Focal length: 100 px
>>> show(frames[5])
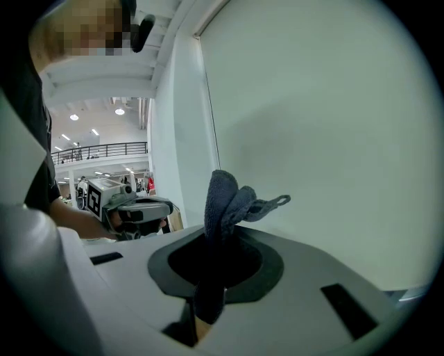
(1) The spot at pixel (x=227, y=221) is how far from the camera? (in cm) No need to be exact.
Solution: 9 centimetres
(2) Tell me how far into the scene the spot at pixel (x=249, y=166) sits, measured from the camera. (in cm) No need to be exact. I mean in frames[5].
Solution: 42 centimetres
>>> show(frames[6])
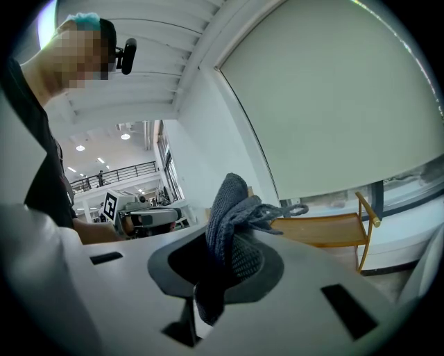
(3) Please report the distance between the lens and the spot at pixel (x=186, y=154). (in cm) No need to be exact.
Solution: 208 centimetres
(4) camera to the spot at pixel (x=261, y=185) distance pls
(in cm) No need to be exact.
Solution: 88 centimetres
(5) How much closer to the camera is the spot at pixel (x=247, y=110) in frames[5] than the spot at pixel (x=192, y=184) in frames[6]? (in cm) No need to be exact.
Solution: 178 centimetres
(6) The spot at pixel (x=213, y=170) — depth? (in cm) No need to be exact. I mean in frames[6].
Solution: 142 centimetres
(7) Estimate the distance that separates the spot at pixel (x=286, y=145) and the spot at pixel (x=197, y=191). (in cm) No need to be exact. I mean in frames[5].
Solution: 44 centimetres
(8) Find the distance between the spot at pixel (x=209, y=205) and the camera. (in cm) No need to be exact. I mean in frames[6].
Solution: 176 centimetres
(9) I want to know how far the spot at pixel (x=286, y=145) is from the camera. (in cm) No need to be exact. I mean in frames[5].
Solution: 29 centimetres
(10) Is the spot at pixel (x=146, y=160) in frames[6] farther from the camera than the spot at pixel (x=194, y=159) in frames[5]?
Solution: Yes
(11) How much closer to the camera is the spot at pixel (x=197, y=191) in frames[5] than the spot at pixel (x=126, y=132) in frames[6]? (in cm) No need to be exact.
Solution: 460 centimetres
